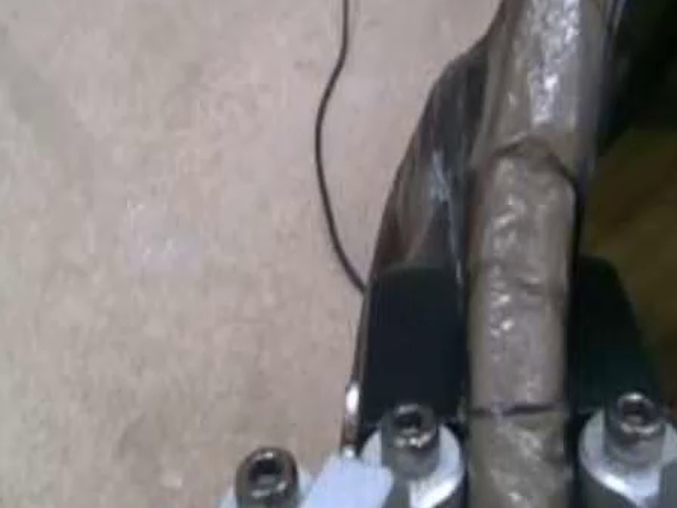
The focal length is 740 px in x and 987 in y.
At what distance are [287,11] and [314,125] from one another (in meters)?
0.19

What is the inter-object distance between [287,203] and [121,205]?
0.20 meters

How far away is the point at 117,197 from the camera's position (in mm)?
875

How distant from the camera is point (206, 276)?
0.78m

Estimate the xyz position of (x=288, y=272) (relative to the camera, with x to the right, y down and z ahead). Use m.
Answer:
(-0.047, 0.013, 0.758)

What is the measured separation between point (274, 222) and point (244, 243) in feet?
0.12

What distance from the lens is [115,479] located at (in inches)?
26.91

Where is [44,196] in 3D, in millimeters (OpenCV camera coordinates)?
(-339, -51, 903)

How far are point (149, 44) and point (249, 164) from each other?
0.27 meters

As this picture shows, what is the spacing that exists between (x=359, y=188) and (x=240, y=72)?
0.24 meters

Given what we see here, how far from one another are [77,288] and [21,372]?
83 millimetres

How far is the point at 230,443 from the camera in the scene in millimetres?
671

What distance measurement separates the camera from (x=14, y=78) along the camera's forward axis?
104.6 centimetres

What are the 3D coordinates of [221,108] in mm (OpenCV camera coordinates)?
(-138, -133, 915)

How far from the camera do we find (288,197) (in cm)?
81.2

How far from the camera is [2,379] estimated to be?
0.77m

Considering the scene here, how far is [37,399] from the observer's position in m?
0.75

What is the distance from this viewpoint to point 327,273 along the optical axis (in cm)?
74.6
